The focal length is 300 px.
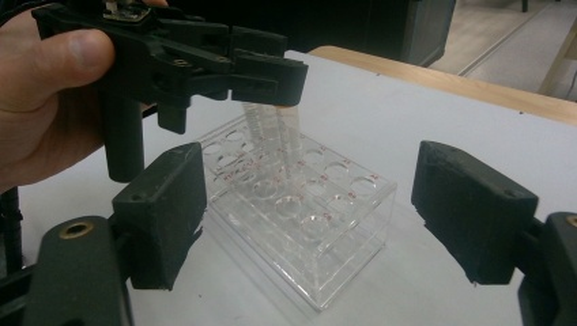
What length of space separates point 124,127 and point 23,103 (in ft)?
0.19

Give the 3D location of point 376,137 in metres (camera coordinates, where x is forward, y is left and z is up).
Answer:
(0.354, -0.105, 0.030)

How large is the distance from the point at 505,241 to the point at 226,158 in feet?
0.66

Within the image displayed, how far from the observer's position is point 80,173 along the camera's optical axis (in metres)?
0.35

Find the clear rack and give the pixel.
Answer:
[340,270]

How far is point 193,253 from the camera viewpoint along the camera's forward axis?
0.26 meters

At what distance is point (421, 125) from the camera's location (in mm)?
364

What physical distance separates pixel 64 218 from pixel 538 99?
2.003ft

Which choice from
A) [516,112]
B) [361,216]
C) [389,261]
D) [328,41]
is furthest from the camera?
[328,41]

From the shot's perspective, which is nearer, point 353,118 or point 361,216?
point 361,216

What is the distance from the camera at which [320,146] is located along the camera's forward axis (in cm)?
24.0

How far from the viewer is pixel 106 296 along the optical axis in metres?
0.05

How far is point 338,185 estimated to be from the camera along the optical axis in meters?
0.20

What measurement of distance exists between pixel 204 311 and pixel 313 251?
0.11m

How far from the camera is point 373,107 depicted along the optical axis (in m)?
0.40

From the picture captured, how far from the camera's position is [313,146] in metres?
0.24

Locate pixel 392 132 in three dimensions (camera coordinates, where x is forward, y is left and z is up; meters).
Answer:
(0.359, -0.127, 0.037)

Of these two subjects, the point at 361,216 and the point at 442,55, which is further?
the point at 442,55
